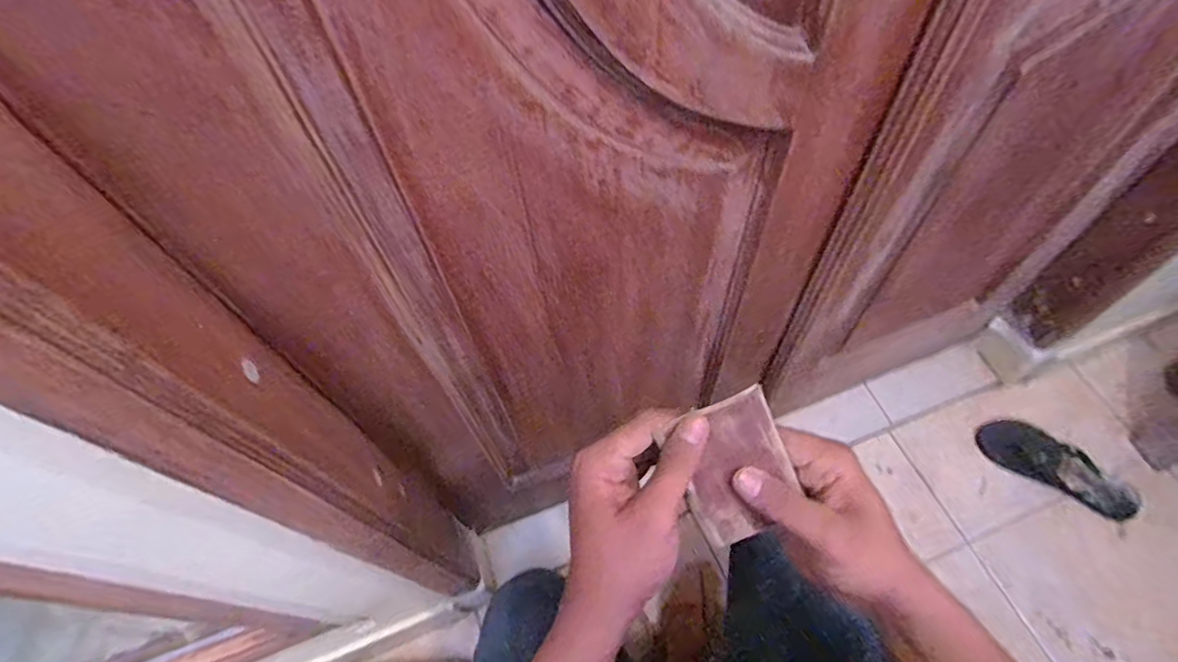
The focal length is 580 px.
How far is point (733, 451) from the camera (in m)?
0.365
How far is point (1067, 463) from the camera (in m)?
1.007
